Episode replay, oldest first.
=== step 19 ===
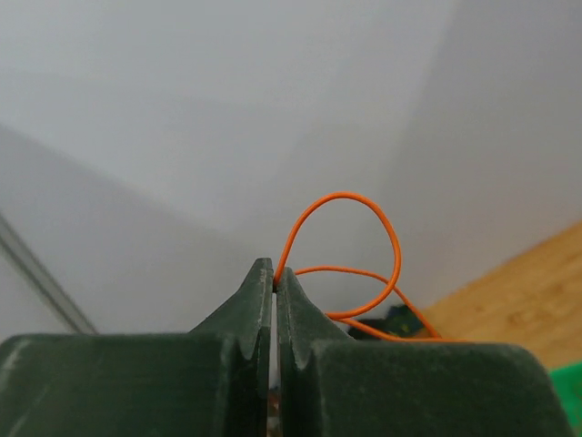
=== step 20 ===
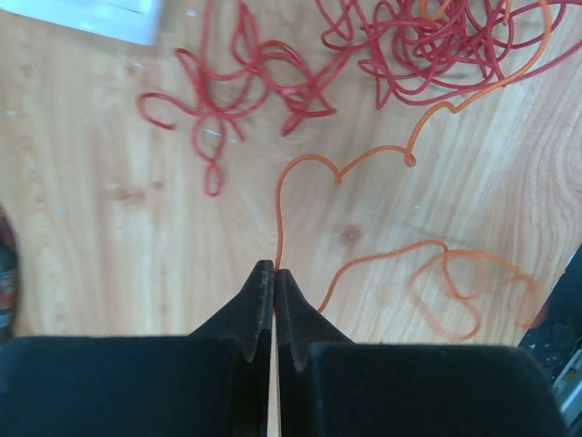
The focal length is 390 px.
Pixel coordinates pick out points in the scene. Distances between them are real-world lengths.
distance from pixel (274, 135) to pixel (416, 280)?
about 12.5 cm
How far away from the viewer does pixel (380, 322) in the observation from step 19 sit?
about 87.8 cm
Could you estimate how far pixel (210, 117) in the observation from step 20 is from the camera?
about 24.7 cm
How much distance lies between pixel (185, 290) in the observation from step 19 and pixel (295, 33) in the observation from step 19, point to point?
about 51.1 cm
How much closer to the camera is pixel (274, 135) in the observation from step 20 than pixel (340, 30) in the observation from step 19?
44.4 cm
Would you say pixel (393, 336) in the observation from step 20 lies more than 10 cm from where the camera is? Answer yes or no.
yes
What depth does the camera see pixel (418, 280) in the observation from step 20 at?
about 24.5 cm
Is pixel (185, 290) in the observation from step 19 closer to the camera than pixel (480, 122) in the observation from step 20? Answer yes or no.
no
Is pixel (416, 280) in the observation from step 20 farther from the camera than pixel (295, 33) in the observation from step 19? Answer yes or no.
no
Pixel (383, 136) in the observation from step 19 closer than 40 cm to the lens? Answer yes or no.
no
